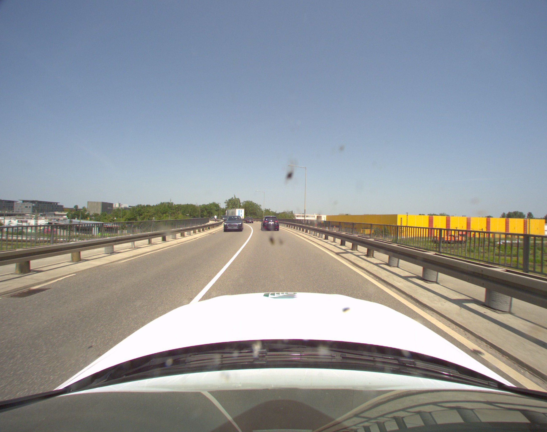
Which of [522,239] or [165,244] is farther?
[165,244]

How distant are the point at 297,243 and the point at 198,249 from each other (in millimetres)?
5124

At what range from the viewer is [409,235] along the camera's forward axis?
358 inches

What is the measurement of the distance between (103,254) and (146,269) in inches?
122

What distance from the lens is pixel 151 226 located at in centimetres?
1539

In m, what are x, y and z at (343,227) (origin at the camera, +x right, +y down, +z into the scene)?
(5.42, 1.02, 16.69)

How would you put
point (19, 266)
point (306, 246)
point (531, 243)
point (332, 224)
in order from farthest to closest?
point (332, 224) → point (306, 246) → point (19, 266) → point (531, 243)

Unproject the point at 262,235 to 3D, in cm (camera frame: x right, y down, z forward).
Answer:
(-120, 167, 1659)

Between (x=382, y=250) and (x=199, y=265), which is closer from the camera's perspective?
(x=382, y=250)

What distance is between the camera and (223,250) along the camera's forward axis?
9.52m

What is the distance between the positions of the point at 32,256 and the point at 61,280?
1004mm

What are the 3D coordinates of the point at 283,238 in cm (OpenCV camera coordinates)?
(47, 165, 1471)

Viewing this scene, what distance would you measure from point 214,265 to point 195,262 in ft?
3.62

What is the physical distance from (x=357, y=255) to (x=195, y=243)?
8842mm

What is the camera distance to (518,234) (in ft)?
16.6

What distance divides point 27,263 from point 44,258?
0.98ft

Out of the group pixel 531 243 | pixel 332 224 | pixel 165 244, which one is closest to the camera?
pixel 531 243

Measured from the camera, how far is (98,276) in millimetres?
5561

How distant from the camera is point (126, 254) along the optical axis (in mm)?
8110

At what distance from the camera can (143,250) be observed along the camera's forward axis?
9.19 m

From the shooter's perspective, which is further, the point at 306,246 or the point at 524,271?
the point at 306,246

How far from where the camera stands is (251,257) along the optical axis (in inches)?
303

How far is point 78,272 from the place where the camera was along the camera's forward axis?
18.8ft
